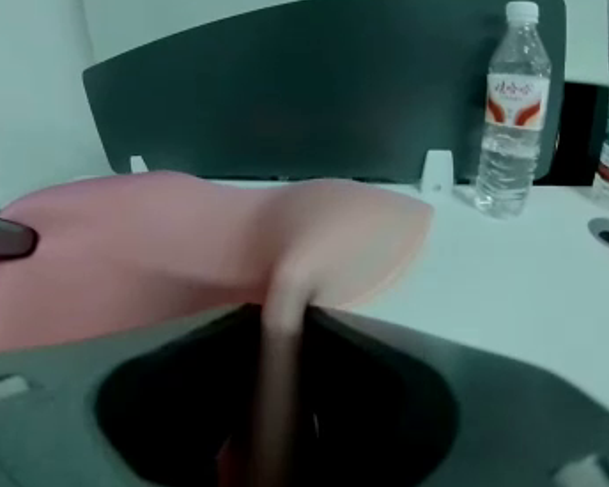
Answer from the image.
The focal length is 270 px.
Input: How far away from the viewer does point (229, 20) sit in cm?
Output: approx. 25.8cm
Input: Of the two, point (406, 172) and point (438, 262), which is closest to the camera?
Output: point (438, 262)
Input: Judging by depth only, is point (498, 291) nearer to the viewer than point (432, 195)?
Output: yes
Input: Point (243, 57) vs point (510, 282), which is nearer the lens?
Output: point (510, 282)
Input: How much is the distance from point (498, 291) to point (229, 20) in cm?
Output: approx. 42.6cm
Input: Judging from the image, how far is point (438, 262) from point (243, 57) in cm?
Output: approx. 33.8cm
